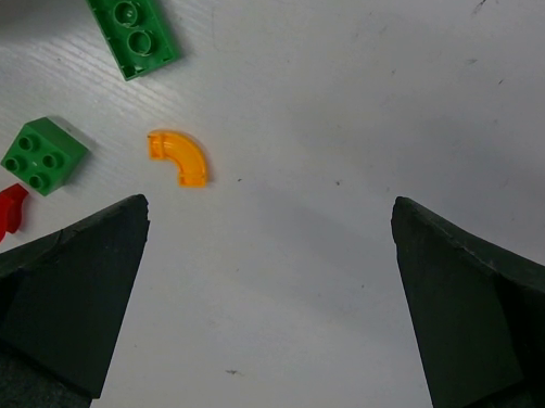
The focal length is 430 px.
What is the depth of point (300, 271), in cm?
27.1
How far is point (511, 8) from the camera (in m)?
0.221
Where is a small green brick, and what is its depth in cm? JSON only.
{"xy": [43, 155], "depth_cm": 23.6}
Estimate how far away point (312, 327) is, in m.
0.283
